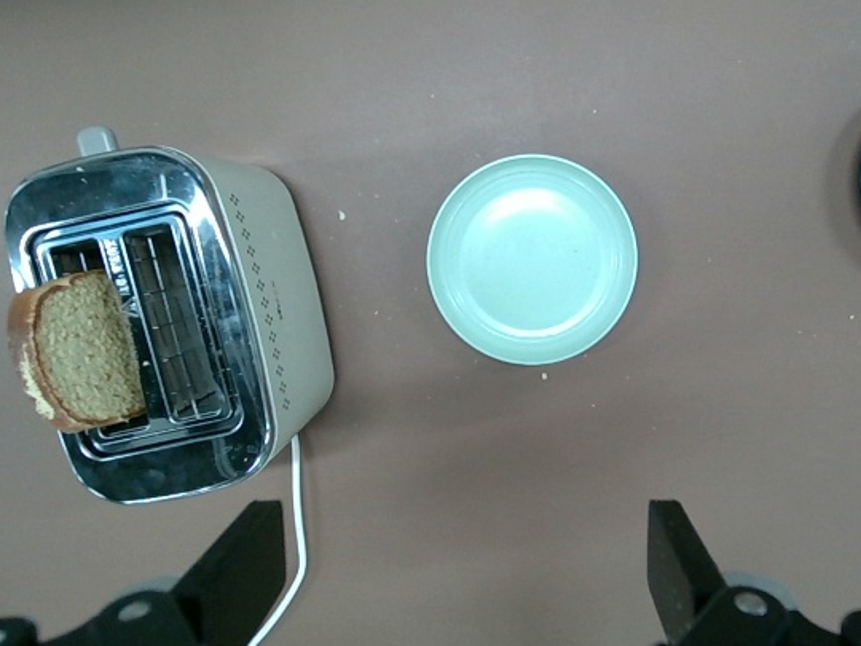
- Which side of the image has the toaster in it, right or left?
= left
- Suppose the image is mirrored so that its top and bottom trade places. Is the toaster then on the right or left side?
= left
